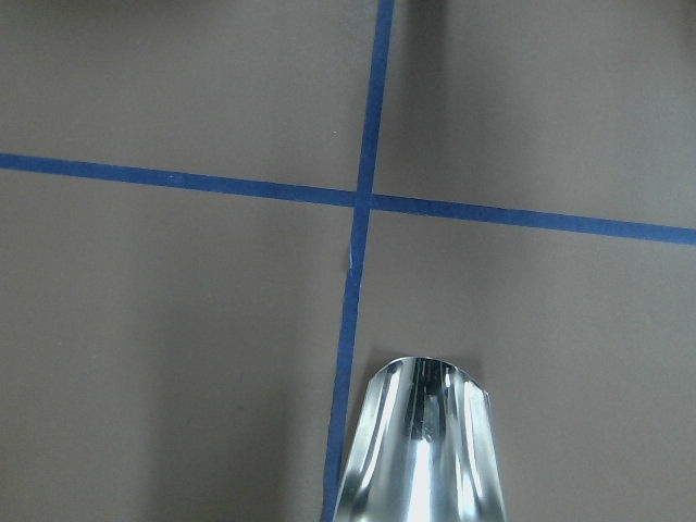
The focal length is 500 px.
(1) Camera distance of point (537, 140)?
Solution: Point (537, 140) sits about 0.323 m away.
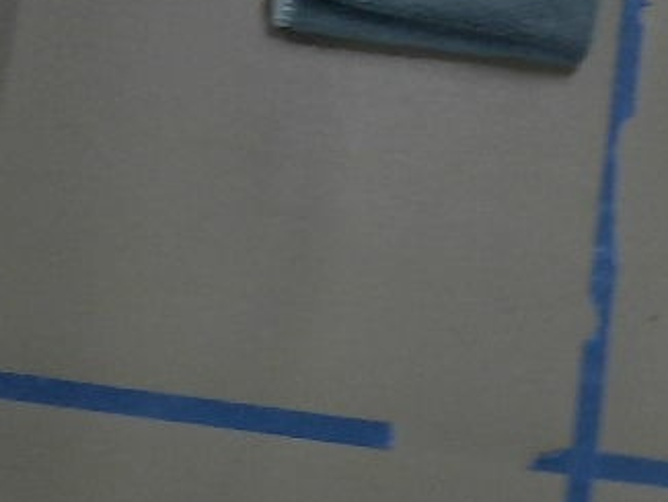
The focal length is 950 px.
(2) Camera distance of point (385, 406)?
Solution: Point (385, 406) sits about 0.363 m away.
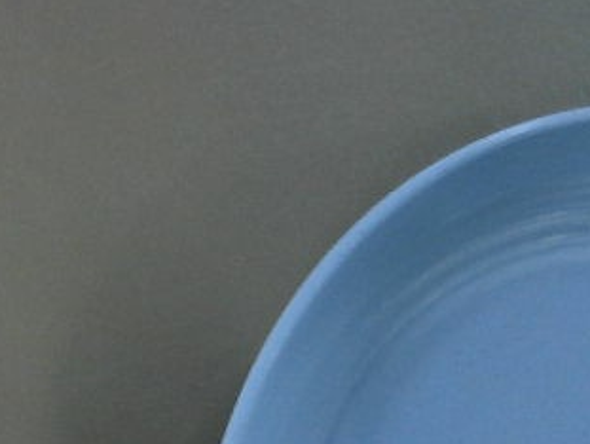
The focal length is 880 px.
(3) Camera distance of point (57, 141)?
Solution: Point (57, 141) sits about 0.186 m away.
